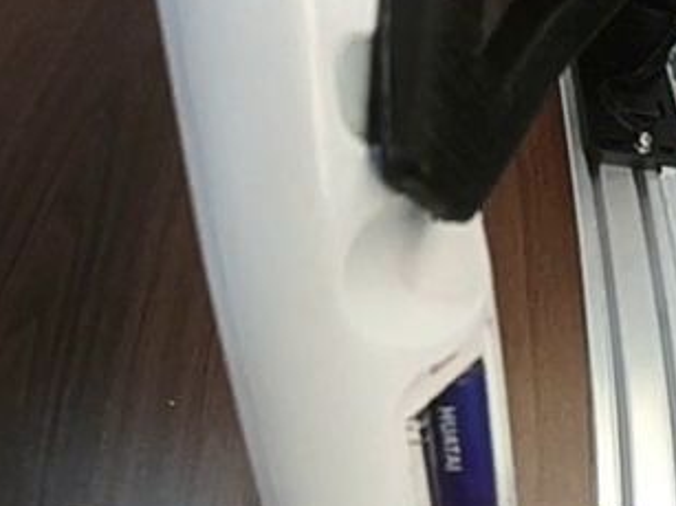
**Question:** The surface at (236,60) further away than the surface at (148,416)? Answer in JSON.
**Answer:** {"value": false}

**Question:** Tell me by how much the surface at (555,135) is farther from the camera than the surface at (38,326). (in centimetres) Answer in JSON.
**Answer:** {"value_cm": 9.4}

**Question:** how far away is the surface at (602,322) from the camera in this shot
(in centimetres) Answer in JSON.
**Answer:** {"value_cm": 36.6}

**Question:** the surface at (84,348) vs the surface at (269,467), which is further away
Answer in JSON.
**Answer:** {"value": "surface at (84,348)"}

